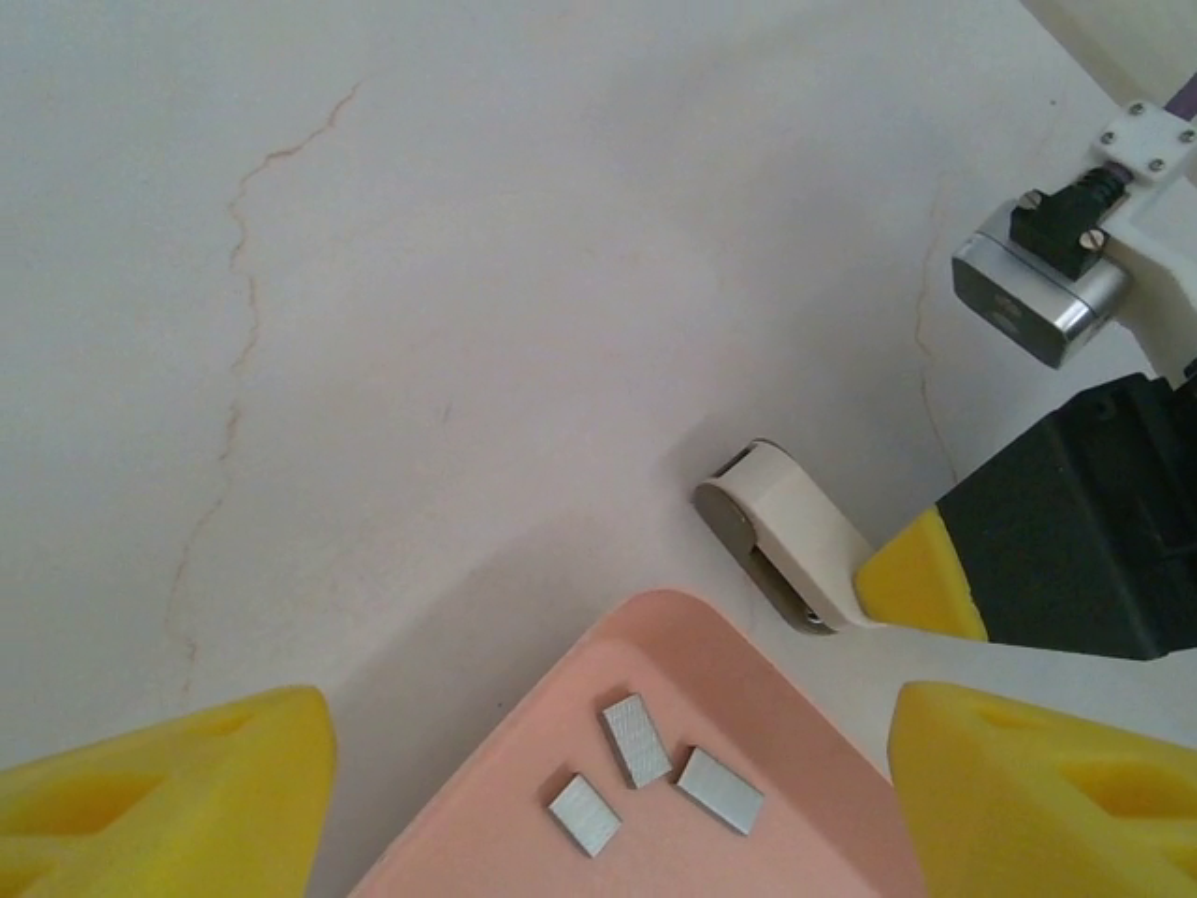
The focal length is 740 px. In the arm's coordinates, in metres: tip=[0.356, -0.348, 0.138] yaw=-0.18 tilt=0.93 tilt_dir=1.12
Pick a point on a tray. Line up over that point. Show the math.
Tray: pixel (507, 844)
Going straight down, the gripper lands at: (465, 756)
Gap right in the picture ≈ 0.013 m
Gap up in the picture ≈ -0.021 m
Picture right, in the arm's axes = (cos(yaw), sin(yaw)) = (cos(-0.18), sin(-0.18)) = (0.984, -0.179)
Picture up, in the arm's axes = (-sin(yaw), cos(yaw)) = (0.179, 0.984)
Move = gap right * picture right + gap up * picture up = 0.013 * (0.984, -0.179) + (-0.021) * (0.179, 0.984) = (0.009, -0.023) m
Target = tip + move = (0.356, -0.348) + (0.009, -0.023) = (0.365, -0.371) m
Distance to move = sqrt(0.009^2 + (-0.023)^2) = 0.025 m
Lined up already (within 0.02 m)? 0.025 >= 0.02, so no
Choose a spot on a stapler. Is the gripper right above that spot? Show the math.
Stapler: pixel (786, 534)
Going straight down, the gripper lands at: (465, 756)
Gap right in the picture ≈ 0.087 m
Gap up in the picture ≈ 0.062 m
Picture right, in the arm's axes = (cos(yaw), sin(yaw)) = (cos(-0.18), sin(-0.18)) = (0.984, -0.179)
Picture up, in the arm's axes = (-sin(yaw), cos(yaw)) = (0.179, 0.984)
Move = gap right * picture right + gap up * picture up = 0.087 * (0.984, -0.179) + 0.062 * (0.179, 0.984) = (0.097, 0.045) m
Target = tip + move = (0.356, -0.348) + (0.097, 0.045) = (0.453, -0.303) m
Distance to move = sqrt(0.097^2 + 0.045^2) = 0.107 m
Lined up (within 0.02 m)? 0.107 >= 0.02, so no
